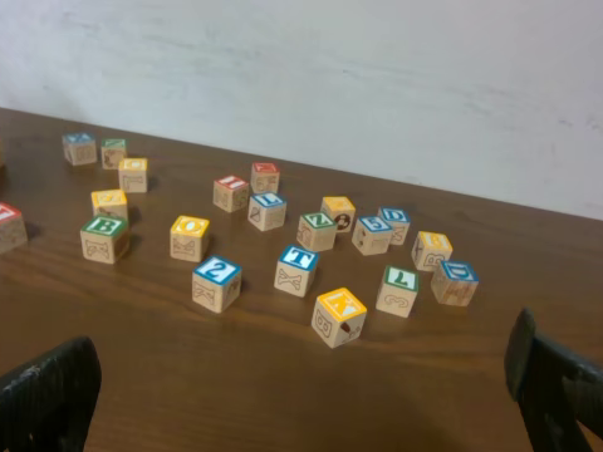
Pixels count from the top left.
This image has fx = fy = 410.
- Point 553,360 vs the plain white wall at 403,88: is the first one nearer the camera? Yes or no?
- yes
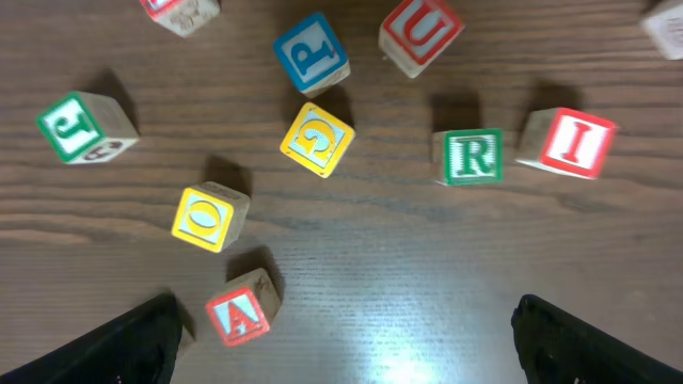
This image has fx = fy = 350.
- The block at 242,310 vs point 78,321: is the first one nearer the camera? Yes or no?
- yes
